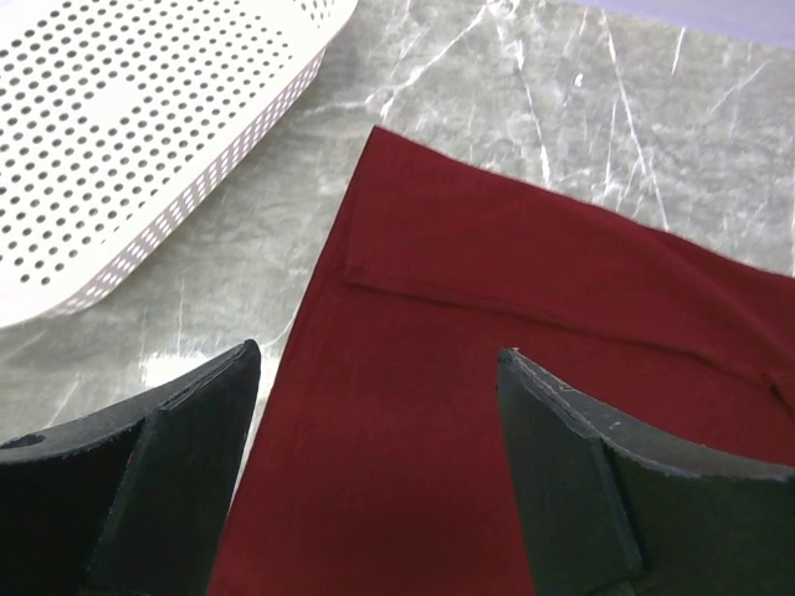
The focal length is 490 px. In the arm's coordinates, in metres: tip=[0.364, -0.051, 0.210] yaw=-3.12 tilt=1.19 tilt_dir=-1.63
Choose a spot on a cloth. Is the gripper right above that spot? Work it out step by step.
Cloth: pixel (374, 493)
Going straight down, the gripper lands at: (329, 409)
Offset right in the picture ≈ 0.033 m
Offset up in the picture ≈ -0.055 m
Picture right, in the arm's axes = (cos(yaw), sin(yaw)) = (cos(-3.12), sin(-3.12)) = (-1.000, -0.022)
Picture up, in the arm's axes = (-sin(yaw), cos(yaw)) = (0.022, -1.000)
Move = offset right · picture right + offset up · picture up = 0.033 · (-1.000, -0.022) + (-0.055) · (0.022, -1.000) = (-0.034, 0.054) m
Goal = tip + move = (0.364, -0.051) + (-0.034, 0.054) = (0.330, 0.003) m
Distance to move = √((-0.034)² + 0.054²) = 0.064 m
Lined up (within 0.02 m)? 0.064 ≥ 0.02, so no
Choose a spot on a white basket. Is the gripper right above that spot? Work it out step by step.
White basket: pixel (133, 99)
Going straight down, the gripper lands at: (329, 409)
Offset right in the picture ≈ -0.157 m
Offset up in the picture ≈ 0.216 m
Picture right, in the arm's axes = (cos(yaw), sin(yaw)) = (cos(-3.12), sin(-3.12)) = (-1.000, -0.022)
Picture up, in the arm's axes = (-sin(yaw), cos(yaw)) = (0.022, -1.000)
Move = offset right · picture right + offset up · picture up = -0.157 · (-1.000, -0.022) + 0.216 · (0.022, -1.000) = (0.162, -0.213) m
Goal = tip + move = (0.364, -0.051) + (0.162, -0.213) = (0.526, -0.264) m
Distance to move = √(0.162² + (-0.213)²) = 0.268 m
Lined up (within 0.02 m)? 0.268 ≥ 0.02, so no
